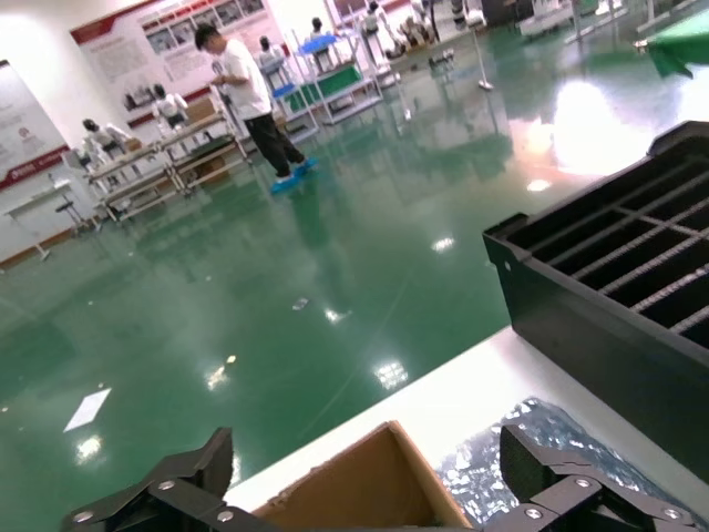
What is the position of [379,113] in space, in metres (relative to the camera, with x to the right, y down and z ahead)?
(0.340, -1.840, 5.309)

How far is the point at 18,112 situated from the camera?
5.184 m

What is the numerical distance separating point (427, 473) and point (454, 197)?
249.1 cm

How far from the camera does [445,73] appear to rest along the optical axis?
5803mm

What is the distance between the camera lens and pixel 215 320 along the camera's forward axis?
2495 millimetres

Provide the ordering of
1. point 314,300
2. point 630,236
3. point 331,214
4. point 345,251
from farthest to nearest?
point 331,214 → point 345,251 → point 314,300 → point 630,236

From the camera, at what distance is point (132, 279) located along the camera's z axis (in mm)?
3617

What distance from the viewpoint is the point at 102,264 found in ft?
14.246

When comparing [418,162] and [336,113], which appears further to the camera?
[336,113]

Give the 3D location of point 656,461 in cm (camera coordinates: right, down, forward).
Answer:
(28.3, 18.3, 39.9)

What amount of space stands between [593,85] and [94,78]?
5.629 meters

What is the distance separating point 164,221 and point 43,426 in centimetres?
300.8

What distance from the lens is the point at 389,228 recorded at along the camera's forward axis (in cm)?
265.0

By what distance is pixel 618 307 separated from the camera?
0.371 m

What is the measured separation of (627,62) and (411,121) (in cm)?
192.4

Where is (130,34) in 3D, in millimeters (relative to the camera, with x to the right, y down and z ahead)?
(-2771, -2868, 5381)

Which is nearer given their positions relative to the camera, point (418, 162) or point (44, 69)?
point (418, 162)

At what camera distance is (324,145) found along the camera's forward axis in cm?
500.6

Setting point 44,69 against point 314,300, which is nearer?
point 314,300

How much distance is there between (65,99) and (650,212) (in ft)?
21.485

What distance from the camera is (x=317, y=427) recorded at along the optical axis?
1.532 meters

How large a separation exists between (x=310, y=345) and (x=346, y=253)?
2.566ft

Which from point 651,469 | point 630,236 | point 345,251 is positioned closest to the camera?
point 651,469
